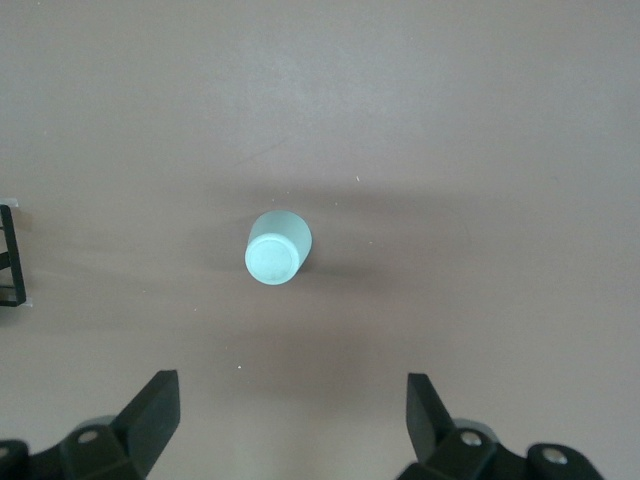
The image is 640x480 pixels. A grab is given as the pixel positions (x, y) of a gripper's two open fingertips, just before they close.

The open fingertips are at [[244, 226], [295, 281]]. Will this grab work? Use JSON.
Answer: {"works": true}

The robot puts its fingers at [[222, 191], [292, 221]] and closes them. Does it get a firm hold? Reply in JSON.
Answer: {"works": false, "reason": "slips"}

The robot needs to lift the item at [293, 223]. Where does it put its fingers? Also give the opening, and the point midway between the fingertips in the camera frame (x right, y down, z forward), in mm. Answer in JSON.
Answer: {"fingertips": [[242, 232], [310, 260]], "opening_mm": 81, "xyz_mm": [-50, 6, 428]}

